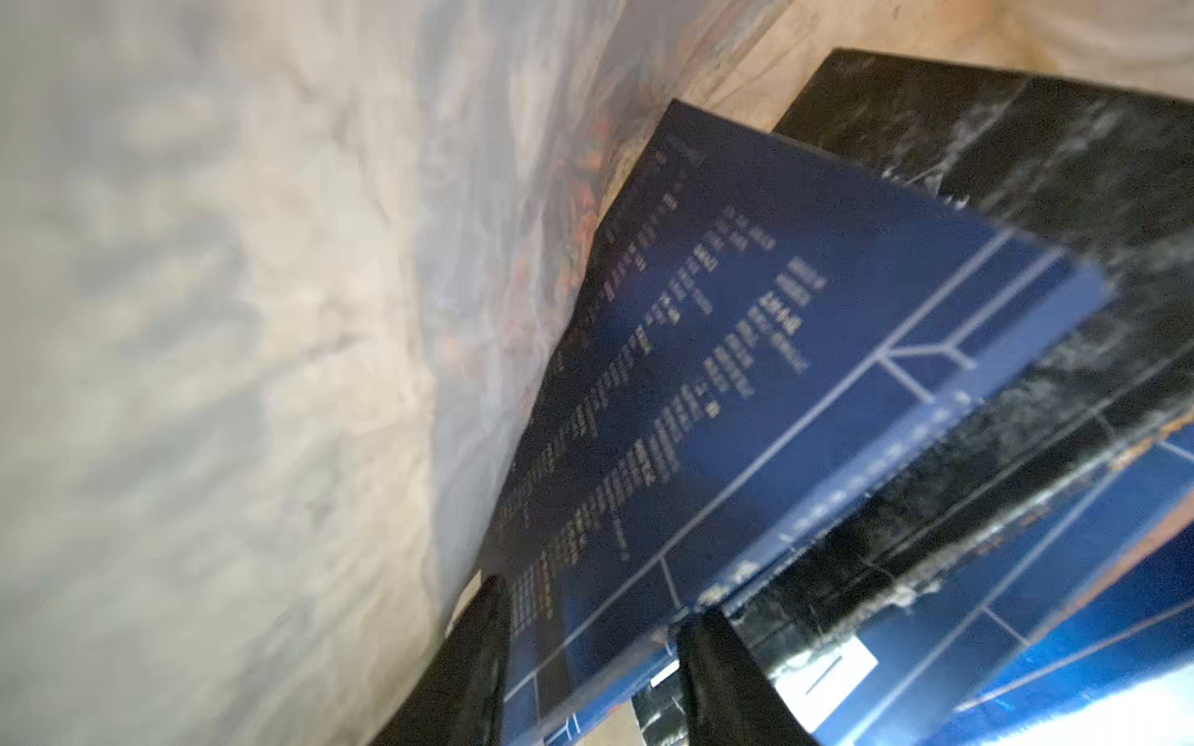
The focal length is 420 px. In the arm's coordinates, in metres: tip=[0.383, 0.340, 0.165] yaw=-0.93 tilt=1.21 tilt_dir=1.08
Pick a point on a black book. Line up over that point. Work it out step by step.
Black book: pixel (1033, 194)
Going straight down, the gripper lands at: (599, 603)
Error right in the image ≈ 0.102 m
Error up in the image ≈ 0.085 m
Image right, in the arm's axes = (cos(yaw), sin(yaw)) = (cos(-0.93), sin(-0.93)) = (0.598, -0.802)
Image up, in the arm's axes = (-sin(yaw), cos(yaw)) = (0.802, 0.598)
Move = error right · image right + error up · image up = 0.102 · (0.598, -0.802) + 0.085 · (0.802, 0.598) = (0.129, -0.031) m
New position = tip + move = (0.383, 0.340) + (0.129, -0.031) = (0.512, 0.309) m
Distance to move = √(0.129² + (-0.031)²) = 0.133 m
Already lined up (within 0.02 m)? 0.133 ≥ 0.02, so no
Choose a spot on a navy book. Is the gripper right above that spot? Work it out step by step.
Navy book: pixel (775, 386)
Going straight down, the gripper lands at: (599, 603)
Error right in the image ≈ 0.051 m
Error up in the image ≈ 0.032 m
Image right, in the arm's axes = (cos(yaw), sin(yaw)) = (cos(-0.93), sin(-0.93)) = (0.598, -0.802)
Image up, in the arm's axes = (-sin(yaw), cos(yaw)) = (0.802, 0.598)
Move = error right · image right + error up · image up = 0.051 · (0.598, -0.802) + 0.032 · (0.802, 0.598) = (0.056, -0.022) m
New position = tip + move = (0.383, 0.340) + (0.056, -0.022) = (0.439, 0.318) m
Distance to move = √(0.056² + (-0.022)²) = 0.060 m
Lined up (within 0.02 m)? 0.060 ≥ 0.02, so no
